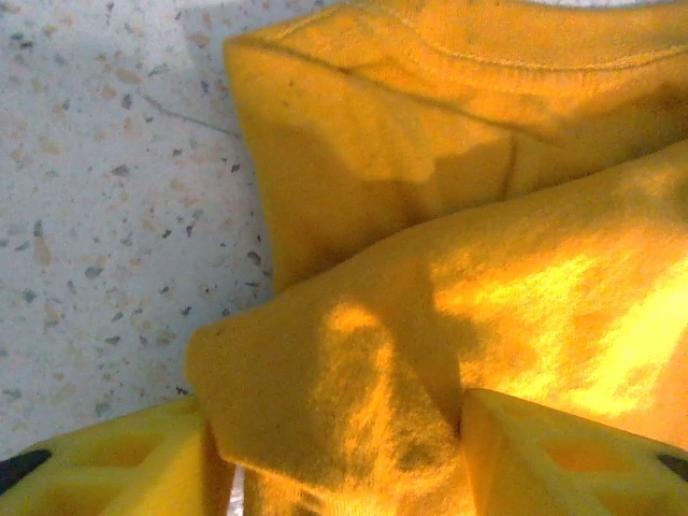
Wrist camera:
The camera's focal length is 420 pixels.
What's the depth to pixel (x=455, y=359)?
Approximately 8.8 centimetres.
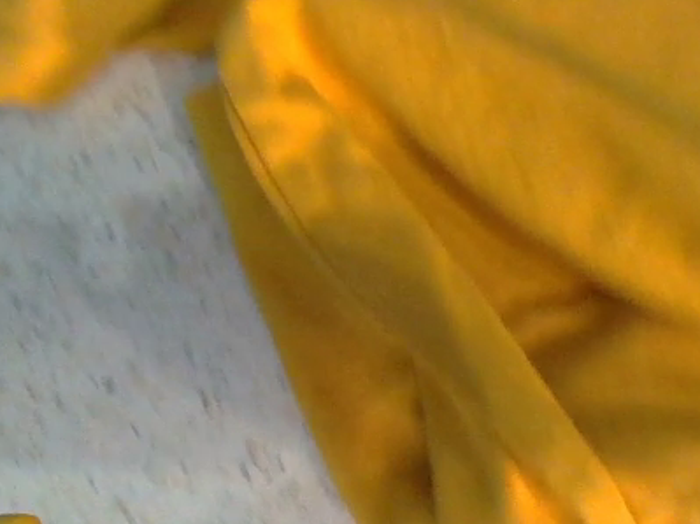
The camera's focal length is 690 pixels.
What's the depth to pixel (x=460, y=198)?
Approximately 17.6 centimetres.
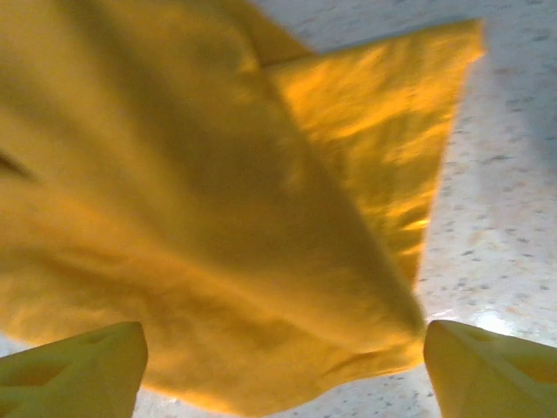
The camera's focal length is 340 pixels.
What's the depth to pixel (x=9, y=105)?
Approximately 14.5 centimetres.
